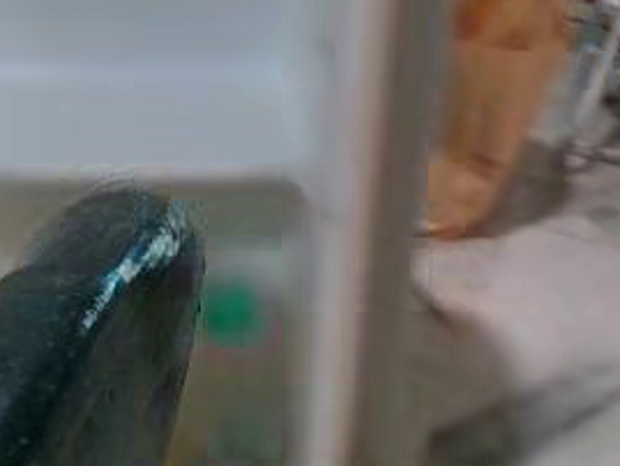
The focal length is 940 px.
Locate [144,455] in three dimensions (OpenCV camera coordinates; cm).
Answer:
(-1.6, 2.1, 9.4)

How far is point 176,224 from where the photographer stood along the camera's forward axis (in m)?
0.09

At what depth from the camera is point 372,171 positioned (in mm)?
393

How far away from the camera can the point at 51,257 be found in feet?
0.27

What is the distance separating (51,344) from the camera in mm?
71

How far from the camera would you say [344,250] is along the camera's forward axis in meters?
0.38

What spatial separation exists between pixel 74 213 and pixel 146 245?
19 millimetres

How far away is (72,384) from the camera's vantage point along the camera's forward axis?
73 mm

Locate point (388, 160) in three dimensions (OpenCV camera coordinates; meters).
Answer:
(0.036, -0.034, 0.430)

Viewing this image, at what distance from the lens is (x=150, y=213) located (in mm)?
91

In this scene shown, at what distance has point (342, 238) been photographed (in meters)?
0.38

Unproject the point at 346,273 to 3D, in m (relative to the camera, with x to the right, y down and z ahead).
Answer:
(0.016, 0.016, 0.390)

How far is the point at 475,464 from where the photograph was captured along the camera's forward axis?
1.03m
